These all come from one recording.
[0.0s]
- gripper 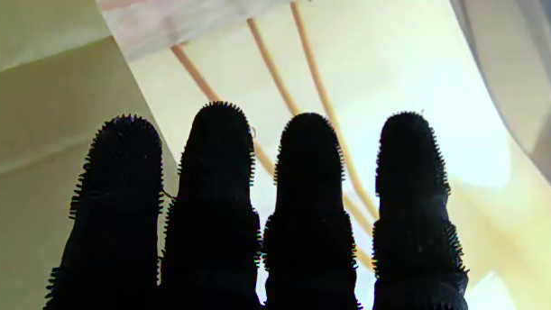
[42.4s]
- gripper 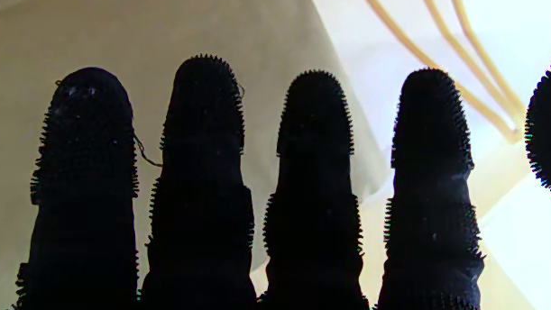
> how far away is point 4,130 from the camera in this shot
220 mm
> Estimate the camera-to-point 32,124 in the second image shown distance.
222 mm
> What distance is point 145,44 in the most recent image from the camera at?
234 mm
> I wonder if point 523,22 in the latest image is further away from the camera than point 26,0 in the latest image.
Yes
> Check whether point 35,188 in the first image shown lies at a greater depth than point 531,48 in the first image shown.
No
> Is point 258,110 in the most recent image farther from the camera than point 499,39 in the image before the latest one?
No
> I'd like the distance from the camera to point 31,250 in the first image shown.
238 mm
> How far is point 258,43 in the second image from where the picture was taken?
249 mm
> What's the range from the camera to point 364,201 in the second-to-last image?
599 mm
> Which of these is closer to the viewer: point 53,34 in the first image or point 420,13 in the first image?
Point 53,34 in the first image
